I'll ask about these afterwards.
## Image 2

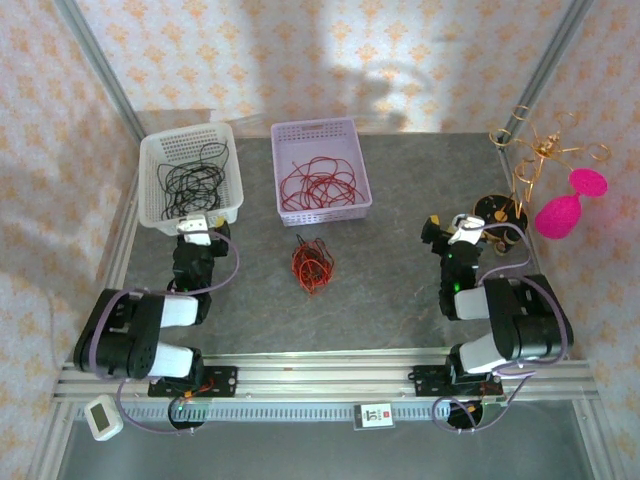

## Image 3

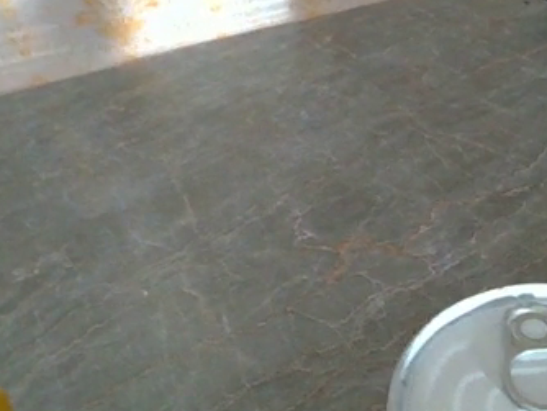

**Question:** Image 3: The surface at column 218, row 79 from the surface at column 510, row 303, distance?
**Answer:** 312mm

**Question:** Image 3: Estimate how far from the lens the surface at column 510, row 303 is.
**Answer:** 158mm

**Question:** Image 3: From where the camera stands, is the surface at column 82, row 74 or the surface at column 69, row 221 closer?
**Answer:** the surface at column 69, row 221

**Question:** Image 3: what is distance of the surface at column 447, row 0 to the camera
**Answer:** 467mm

